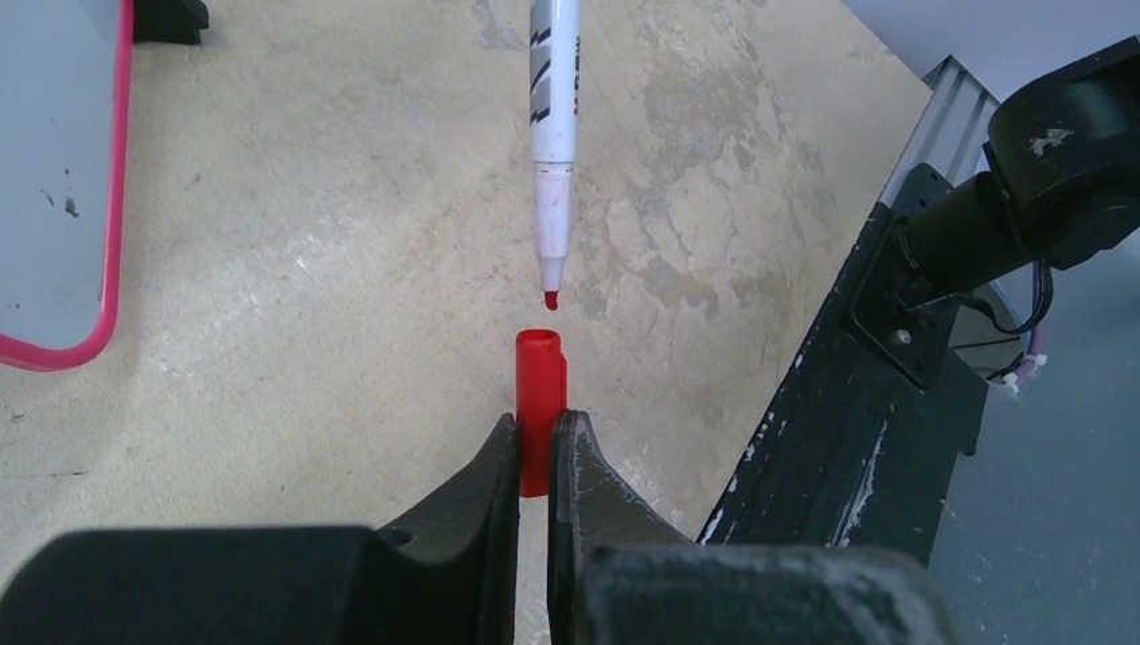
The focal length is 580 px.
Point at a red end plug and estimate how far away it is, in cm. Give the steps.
Position in the image: (539, 362)
Edge pixels: (516, 413), (559, 413)
Size in pixels = 559 - 516 = 43 px
Actual size: about 1.0 cm
Distance = focal length * actual size / size in pixels = 580 * 1.0 / 43 = 13.5 cm
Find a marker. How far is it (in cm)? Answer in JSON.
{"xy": [555, 36], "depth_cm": 11.0}
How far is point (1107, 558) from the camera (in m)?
0.350
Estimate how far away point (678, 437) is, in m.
0.272
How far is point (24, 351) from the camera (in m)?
0.150
